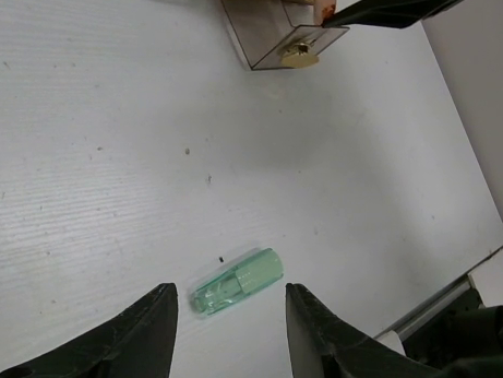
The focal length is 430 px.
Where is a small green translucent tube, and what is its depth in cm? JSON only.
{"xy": [258, 271], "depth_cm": 32.9}
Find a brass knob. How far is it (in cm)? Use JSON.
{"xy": [299, 56], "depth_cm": 39.8}
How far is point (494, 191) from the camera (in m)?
0.71
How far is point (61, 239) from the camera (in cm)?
25.7
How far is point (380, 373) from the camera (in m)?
0.07
